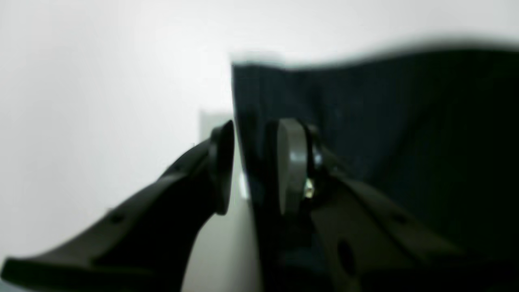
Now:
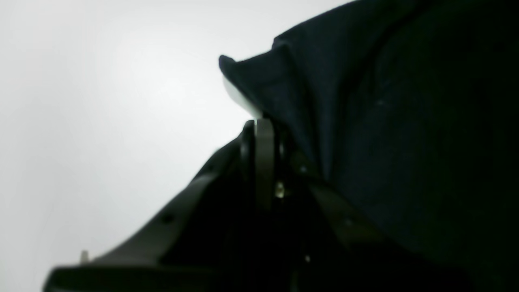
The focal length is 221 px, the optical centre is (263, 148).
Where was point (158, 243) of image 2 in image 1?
on the gripper
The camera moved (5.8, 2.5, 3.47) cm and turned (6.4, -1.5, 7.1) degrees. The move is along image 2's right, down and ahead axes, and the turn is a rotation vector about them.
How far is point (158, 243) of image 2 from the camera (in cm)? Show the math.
Match in image 1: it moves with the camera, so can't triangulate
Depth ≈ 5.3 cm
